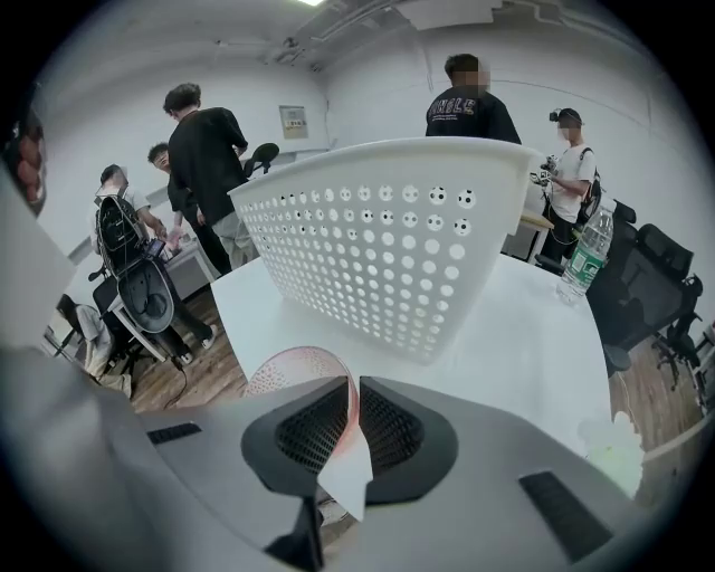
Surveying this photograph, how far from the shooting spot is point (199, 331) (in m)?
1.132

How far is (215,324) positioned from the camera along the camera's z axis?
4.820 feet

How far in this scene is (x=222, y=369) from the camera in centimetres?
107.0

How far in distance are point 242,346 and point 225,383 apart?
3.807 ft

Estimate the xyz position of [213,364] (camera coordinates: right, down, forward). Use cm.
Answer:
(-115.1, 59.5, 110.0)

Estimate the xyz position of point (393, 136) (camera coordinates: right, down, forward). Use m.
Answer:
(0.586, -2.261, 1.902)

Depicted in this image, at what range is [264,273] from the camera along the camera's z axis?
47.3cm

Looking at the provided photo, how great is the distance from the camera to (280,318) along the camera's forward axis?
0.334 metres

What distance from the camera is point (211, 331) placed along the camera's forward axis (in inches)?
50.04

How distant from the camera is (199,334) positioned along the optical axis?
3.728 ft

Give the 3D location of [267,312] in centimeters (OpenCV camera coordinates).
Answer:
(-19.1, 4.3, 35.2)

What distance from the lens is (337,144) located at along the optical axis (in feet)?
8.112

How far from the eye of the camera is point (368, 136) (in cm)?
210.5
